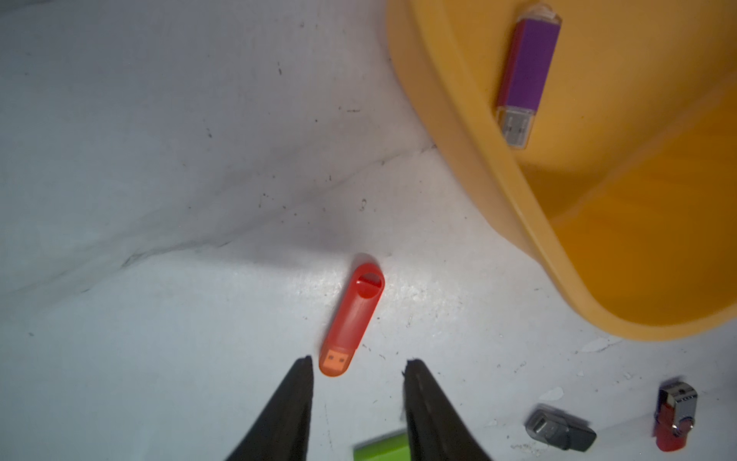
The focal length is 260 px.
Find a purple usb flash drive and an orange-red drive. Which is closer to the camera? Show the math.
Purple usb flash drive: pixel (527, 68), depth ≈ 10.6 cm
Orange-red drive: pixel (352, 315), depth ≈ 13.3 cm
Compare the depths: 10.6 < 13.3
Answer: purple usb flash drive
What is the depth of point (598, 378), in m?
0.179
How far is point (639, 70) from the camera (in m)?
0.119
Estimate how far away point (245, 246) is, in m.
0.124
